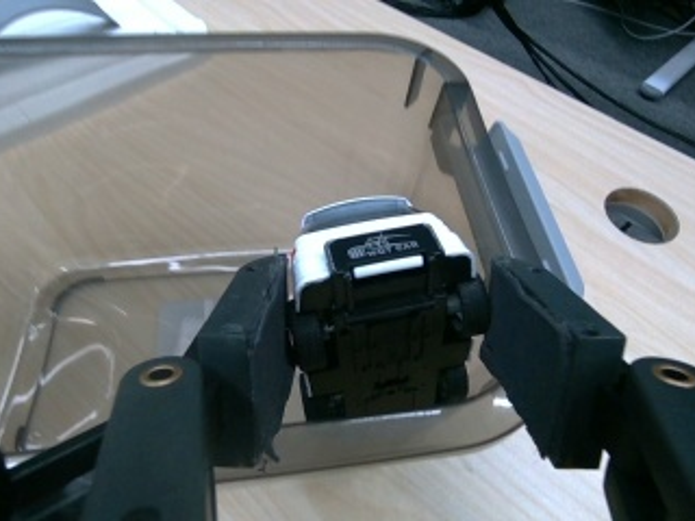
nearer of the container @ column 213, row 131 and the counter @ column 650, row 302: container
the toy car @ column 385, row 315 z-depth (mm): 95
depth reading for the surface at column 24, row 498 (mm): 61
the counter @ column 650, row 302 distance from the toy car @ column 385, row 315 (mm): 255
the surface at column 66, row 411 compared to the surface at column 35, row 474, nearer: surface at column 35, row 474
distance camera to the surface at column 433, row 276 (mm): 96
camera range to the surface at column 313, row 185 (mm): 250
